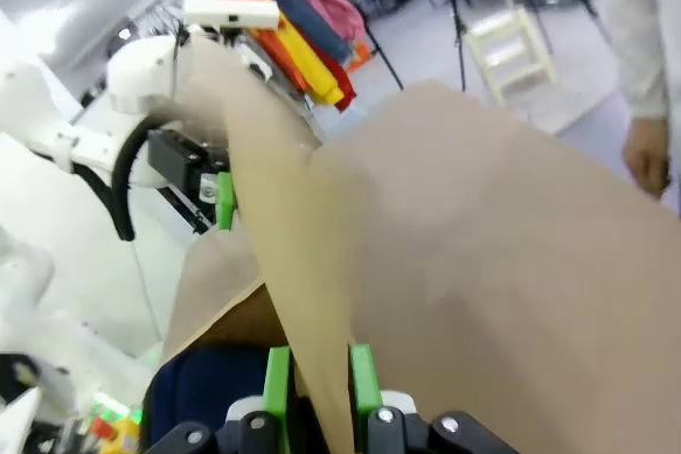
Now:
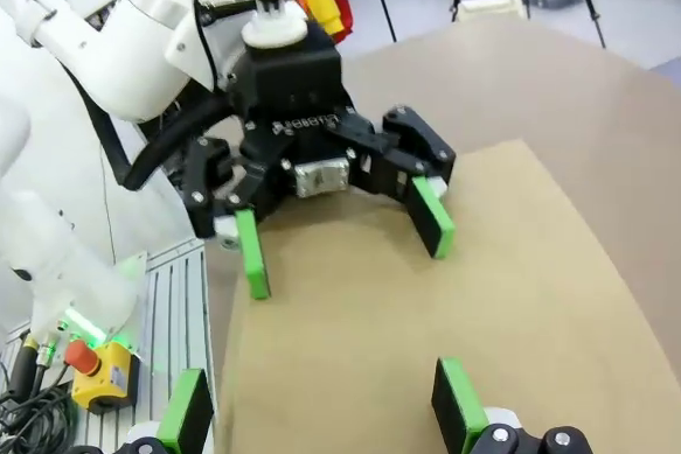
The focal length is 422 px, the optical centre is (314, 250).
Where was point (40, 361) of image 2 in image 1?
[80, 432]
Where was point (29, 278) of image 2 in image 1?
[67, 373]
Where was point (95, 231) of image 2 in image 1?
[154, 309]
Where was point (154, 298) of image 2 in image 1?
hidden
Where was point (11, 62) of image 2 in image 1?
[54, 174]
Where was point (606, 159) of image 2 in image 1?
[427, 262]
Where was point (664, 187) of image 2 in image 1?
[468, 288]
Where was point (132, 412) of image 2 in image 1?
out of view
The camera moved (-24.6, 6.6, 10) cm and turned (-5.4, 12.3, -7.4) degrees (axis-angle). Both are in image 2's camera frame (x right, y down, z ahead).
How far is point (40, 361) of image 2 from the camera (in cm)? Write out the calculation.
Match in image 1: (80, 432)
Lens distortion: too large to triangulate
Depth ≈ 52.2 cm
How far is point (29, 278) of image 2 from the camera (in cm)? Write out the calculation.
Match in image 1: (67, 373)
Lens distortion: too large to triangulate
Depth ≈ 49.8 cm
